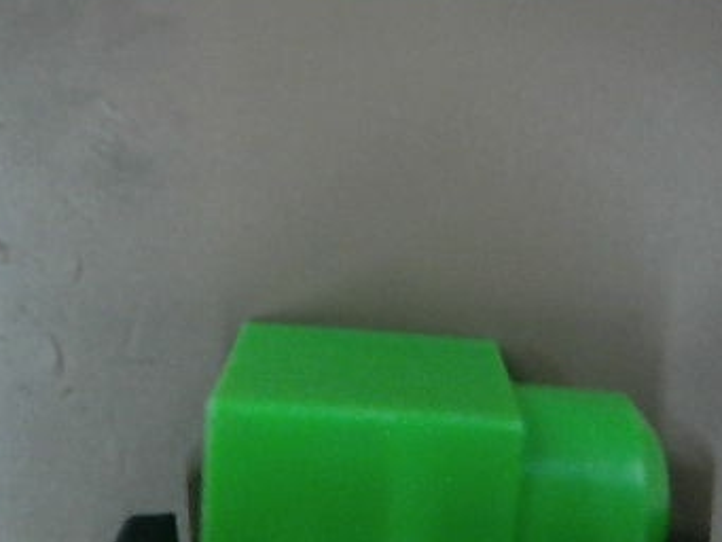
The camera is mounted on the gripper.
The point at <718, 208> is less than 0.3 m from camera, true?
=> yes
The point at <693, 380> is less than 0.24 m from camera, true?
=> yes
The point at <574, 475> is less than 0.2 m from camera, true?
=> yes
